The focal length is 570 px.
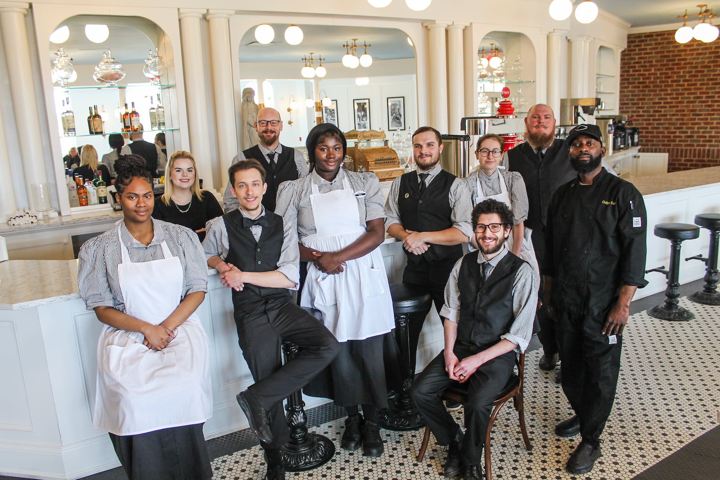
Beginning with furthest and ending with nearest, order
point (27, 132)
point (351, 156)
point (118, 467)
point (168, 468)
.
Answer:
point (351, 156), point (27, 132), point (118, 467), point (168, 468)

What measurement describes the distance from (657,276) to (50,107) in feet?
16.8

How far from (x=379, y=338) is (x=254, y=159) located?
1.02 meters

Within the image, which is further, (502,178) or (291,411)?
(502,178)

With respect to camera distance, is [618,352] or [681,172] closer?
[618,352]

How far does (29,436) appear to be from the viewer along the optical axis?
261 cm

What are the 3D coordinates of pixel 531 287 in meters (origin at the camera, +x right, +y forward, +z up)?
(0.74, 2.43, -0.20)

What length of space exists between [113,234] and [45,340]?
665mm

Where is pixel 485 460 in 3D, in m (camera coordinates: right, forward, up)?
(0.53, 2.42, -0.94)

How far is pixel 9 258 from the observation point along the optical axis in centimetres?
406

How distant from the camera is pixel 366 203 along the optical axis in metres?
2.78

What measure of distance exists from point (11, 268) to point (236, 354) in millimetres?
1279

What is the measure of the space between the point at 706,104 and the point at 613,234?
326 inches

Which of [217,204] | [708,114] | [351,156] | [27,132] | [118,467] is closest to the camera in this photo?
[118,467]

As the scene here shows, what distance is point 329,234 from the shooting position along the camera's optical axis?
8.77 feet

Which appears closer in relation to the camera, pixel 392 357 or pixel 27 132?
pixel 392 357

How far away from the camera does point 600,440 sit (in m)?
2.77

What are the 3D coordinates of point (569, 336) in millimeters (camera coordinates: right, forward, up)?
(964, 2621, -446)

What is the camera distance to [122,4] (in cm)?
422

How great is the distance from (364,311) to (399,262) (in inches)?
32.6

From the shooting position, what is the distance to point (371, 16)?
17.4 ft

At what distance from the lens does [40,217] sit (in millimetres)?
4180

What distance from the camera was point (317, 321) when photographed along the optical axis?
2.54 m
